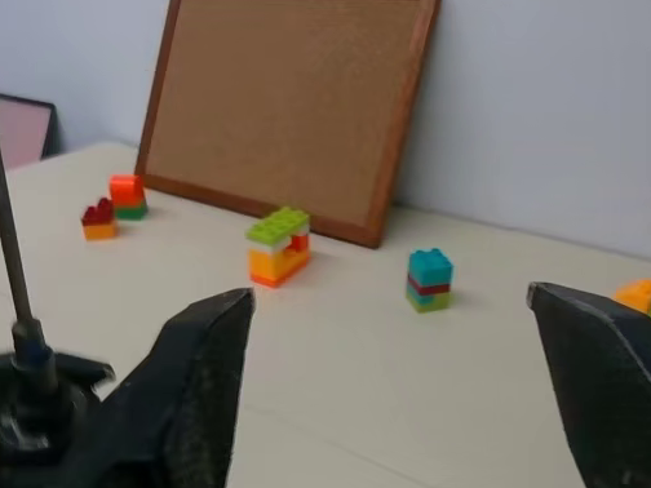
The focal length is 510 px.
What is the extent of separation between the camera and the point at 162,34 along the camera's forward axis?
32.04 inches

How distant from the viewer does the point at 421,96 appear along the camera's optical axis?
0.710 metres

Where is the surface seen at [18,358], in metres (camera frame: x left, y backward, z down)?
(0.095, -0.157, 0.036)

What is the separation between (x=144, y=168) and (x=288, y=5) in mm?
328

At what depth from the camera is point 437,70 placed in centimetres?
68.4

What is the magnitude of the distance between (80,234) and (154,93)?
28.0 cm

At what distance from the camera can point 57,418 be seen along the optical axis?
166mm

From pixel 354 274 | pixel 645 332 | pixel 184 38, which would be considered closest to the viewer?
pixel 645 332

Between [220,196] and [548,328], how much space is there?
0.667 m

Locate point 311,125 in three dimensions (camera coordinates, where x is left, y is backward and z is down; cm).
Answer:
(1.7, -67.6, -15.5)

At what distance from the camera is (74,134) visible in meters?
1.093

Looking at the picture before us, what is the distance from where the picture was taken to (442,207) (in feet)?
2.465

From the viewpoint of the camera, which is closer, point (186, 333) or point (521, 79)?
point (186, 333)

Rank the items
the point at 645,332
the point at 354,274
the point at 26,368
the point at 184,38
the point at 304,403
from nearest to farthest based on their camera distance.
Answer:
the point at 645,332 → the point at 26,368 → the point at 304,403 → the point at 354,274 → the point at 184,38

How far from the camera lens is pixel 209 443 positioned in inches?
2.92

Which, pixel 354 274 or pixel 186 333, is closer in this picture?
pixel 186 333

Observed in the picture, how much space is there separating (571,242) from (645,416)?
2.238ft

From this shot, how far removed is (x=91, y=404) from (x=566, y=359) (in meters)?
0.162

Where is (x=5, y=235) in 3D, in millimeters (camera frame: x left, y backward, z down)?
(94, -150, -2)

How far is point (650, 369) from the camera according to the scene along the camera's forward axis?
65 millimetres

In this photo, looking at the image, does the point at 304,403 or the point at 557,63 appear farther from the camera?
the point at 557,63

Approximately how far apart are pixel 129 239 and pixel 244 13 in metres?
0.369

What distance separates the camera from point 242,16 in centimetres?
74.5
